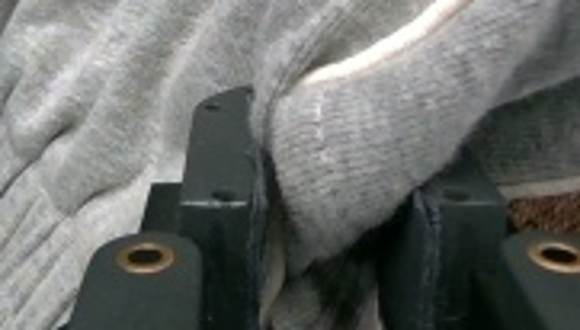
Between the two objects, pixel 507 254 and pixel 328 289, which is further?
pixel 328 289

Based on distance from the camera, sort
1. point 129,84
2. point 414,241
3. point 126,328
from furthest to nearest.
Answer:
point 129,84 → point 414,241 → point 126,328

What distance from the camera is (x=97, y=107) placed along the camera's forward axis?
12.9cm

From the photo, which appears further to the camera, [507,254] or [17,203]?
[17,203]

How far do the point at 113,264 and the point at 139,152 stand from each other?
0.058m

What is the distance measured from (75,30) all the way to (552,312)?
116mm

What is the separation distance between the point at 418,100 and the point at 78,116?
3.22 inches

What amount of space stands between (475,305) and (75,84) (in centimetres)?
9.1

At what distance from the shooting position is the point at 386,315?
91 mm

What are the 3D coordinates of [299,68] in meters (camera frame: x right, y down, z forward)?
(0.001, -0.012, 0.083)

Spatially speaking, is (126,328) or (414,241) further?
(414,241)

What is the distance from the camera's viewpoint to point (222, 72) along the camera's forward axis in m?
0.101

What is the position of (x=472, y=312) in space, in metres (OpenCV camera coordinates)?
(0.020, 0.016, 0.078)

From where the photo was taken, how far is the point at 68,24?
0.148 m

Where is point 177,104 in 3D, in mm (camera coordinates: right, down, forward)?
(-18, -10, 112)

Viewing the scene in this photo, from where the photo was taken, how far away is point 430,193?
0.079 m

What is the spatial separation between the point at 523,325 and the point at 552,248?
1.1 cm

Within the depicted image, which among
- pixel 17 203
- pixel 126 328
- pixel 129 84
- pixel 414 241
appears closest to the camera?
pixel 126 328

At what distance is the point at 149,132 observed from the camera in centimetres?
12.1

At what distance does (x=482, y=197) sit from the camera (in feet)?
0.252

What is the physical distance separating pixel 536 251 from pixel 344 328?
0.099 feet

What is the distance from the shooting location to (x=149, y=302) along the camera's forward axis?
62 mm

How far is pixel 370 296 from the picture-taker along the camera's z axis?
0.311 ft
